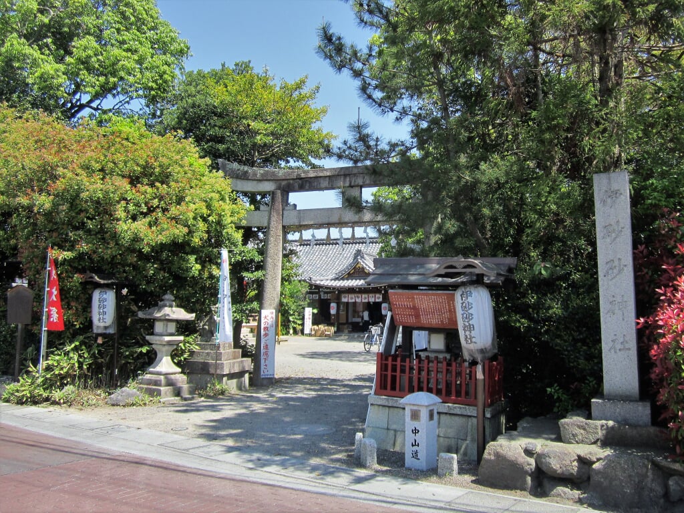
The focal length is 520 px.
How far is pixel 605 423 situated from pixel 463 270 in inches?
103

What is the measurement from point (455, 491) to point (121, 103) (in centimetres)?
2338

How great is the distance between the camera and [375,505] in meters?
5.71

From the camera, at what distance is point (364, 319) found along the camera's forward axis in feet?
124

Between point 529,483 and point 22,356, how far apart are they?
507 inches

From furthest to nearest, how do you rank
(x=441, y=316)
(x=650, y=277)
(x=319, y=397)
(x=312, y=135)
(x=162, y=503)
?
1. (x=312, y=135)
2. (x=319, y=397)
3. (x=441, y=316)
4. (x=650, y=277)
5. (x=162, y=503)

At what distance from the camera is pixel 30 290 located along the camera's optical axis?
40.5 feet

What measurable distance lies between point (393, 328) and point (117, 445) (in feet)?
16.1

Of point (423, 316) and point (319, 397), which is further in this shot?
point (319, 397)

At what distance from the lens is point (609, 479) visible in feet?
18.7

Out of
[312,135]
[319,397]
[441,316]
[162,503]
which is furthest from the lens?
[312,135]

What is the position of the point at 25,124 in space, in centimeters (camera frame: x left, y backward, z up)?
(883, -1441, 367)

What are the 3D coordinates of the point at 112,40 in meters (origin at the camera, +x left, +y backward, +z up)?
(10.36, -23.36, 9.75)

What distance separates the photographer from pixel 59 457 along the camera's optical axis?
290 inches

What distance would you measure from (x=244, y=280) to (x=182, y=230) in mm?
3851

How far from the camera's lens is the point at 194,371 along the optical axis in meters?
12.8

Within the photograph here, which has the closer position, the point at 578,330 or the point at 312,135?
the point at 578,330

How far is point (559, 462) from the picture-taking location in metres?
6.00

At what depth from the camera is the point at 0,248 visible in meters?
14.3

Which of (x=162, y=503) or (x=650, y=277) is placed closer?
(x=162, y=503)

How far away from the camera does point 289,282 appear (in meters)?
17.5

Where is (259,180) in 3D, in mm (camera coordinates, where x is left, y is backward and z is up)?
(2366, -14844, 2194)

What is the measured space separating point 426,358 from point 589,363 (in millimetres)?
2316
